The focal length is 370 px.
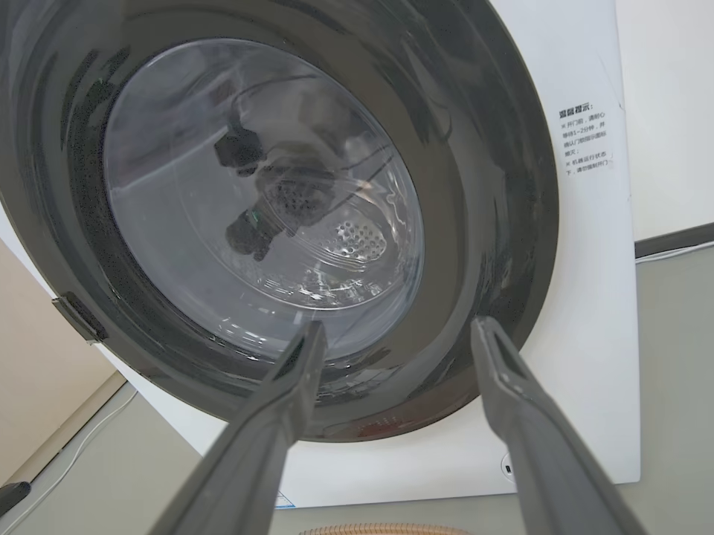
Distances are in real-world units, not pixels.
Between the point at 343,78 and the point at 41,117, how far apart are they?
0.831ft

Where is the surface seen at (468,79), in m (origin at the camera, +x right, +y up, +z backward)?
(0.065, 0.109, -0.202)

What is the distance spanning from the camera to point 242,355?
0.43 meters

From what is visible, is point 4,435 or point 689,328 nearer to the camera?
point 689,328

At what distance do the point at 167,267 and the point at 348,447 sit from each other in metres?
0.32

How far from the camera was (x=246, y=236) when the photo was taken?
39.4cm

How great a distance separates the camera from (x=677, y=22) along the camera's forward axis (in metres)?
0.46

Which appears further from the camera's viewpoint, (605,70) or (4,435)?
(4,435)

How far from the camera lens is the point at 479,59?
195 mm

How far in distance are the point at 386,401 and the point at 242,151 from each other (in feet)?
0.92

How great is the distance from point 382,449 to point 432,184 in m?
0.38

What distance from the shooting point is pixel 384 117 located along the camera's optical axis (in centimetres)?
23.2

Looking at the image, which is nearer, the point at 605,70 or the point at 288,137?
the point at 605,70

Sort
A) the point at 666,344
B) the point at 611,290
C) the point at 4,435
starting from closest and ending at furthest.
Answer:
the point at 611,290, the point at 666,344, the point at 4,435

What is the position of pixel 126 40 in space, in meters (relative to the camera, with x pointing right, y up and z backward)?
(-0.160, 0.158, -0.258)

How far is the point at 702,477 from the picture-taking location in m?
0.39

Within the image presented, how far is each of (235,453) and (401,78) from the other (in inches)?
8.38

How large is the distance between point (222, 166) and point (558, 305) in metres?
0.34

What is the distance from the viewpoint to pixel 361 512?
561mm

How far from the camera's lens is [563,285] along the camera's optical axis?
0.30 metres

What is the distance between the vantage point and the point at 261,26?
232 millimetres

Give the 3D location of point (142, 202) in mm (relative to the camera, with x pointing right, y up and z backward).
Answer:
(-209, 63, -372)

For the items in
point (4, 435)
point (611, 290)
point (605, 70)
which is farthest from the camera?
point (4, 435)
